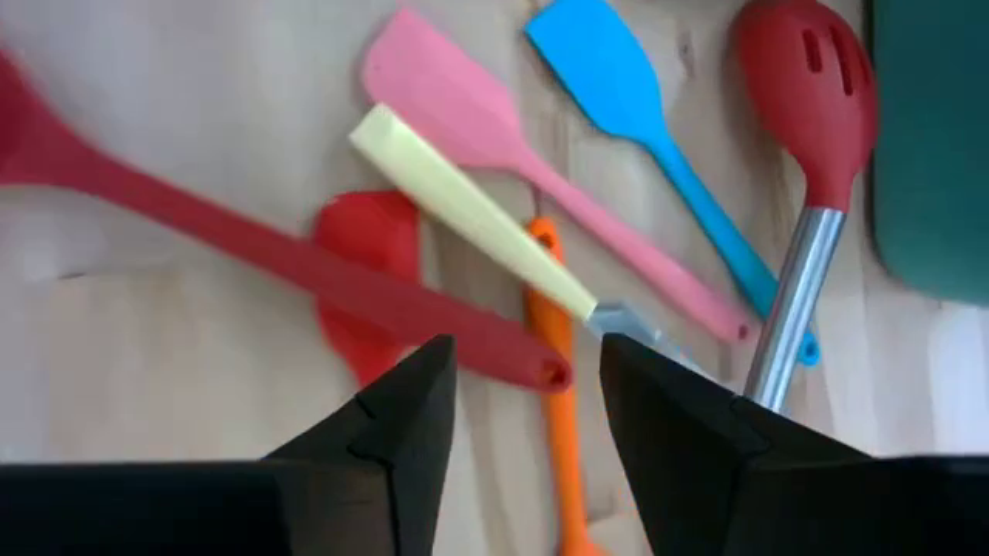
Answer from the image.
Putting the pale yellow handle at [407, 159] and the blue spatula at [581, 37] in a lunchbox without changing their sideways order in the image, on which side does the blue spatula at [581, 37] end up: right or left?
right
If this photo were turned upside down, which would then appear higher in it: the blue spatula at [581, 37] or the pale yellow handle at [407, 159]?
the pale yellow handle
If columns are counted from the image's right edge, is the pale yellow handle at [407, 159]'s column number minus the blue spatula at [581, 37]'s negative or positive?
positive
